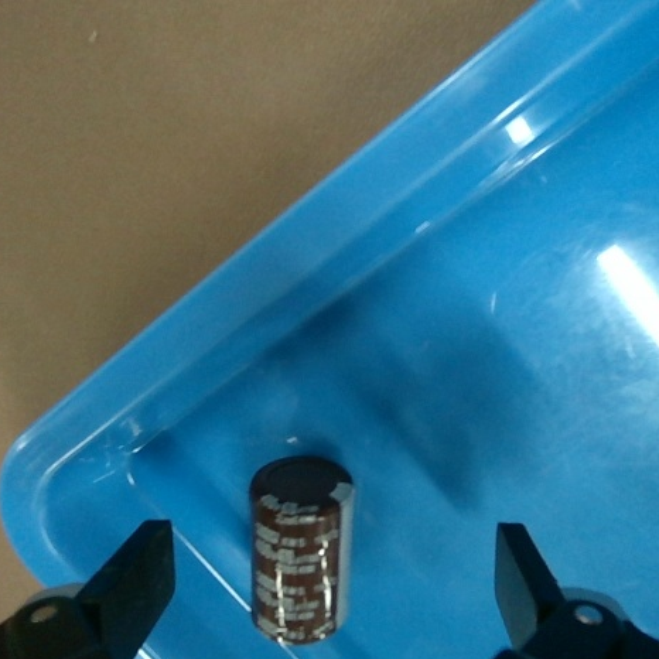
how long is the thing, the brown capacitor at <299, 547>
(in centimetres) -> Best guess, 5.3 cm.
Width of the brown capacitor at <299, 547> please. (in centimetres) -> Something like 2.7 cm.
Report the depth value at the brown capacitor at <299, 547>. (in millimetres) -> 146 mm.
